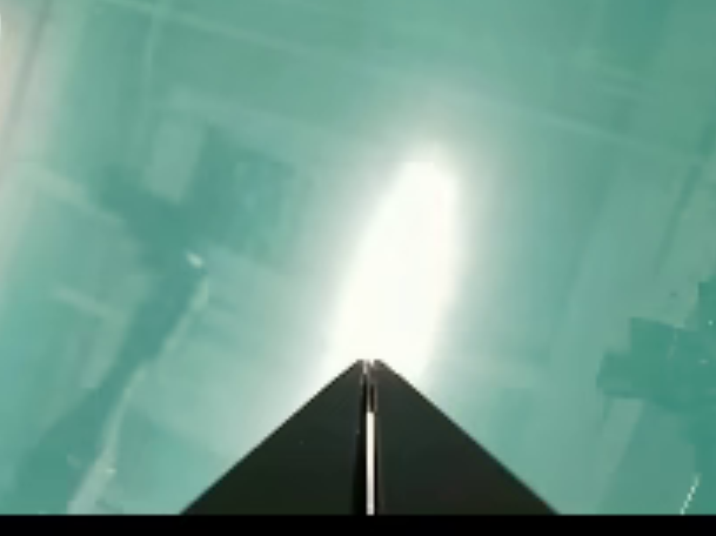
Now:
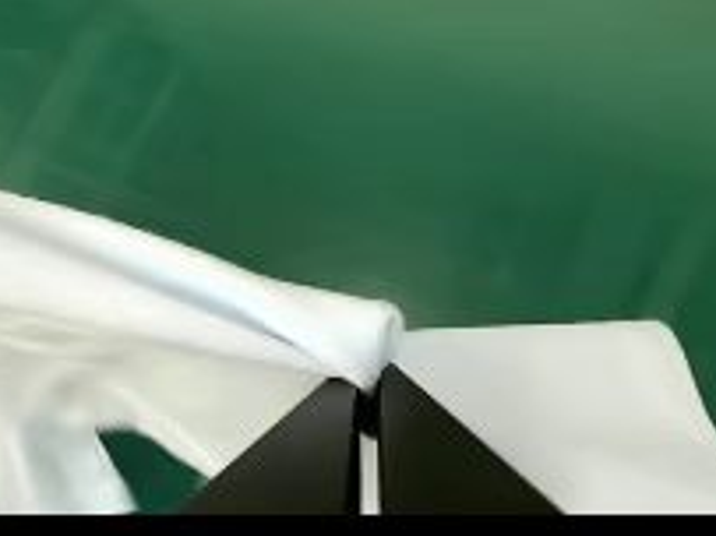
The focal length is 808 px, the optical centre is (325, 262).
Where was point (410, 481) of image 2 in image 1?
on the gripper
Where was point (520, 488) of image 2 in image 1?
on the gripper
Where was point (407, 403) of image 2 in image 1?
on the gripper
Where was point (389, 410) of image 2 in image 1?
on the gripper
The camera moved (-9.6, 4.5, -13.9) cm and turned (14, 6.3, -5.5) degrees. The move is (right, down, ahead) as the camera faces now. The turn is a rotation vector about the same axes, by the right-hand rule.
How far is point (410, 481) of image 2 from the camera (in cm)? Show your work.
Same point in image 1: it moves with the camera, so can't triangulate
Depth ≈ 11.4 cm
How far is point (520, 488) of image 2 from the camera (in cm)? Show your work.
Same point in image 1: it moves with the camera, so can't triangulate
Depth ≈ 11.1 cm
